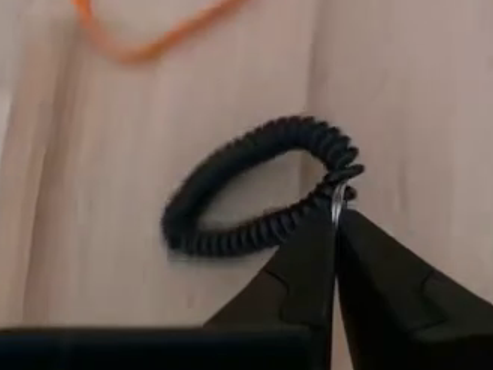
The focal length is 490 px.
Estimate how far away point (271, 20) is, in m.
0.15
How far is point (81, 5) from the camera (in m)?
0.15
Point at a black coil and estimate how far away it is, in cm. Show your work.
Position in the image: (292, 133)
Opposite edges: (170, 246), (346, 136)
Apparent size = √((346 - 170)² + (246 - 136)²) = 208 px
True size ≈ 5.9 cm
Distance = focal length × true size / apparent size = 490 × 5.9 / 208 = 13.9 cm
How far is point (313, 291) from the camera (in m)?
0.07
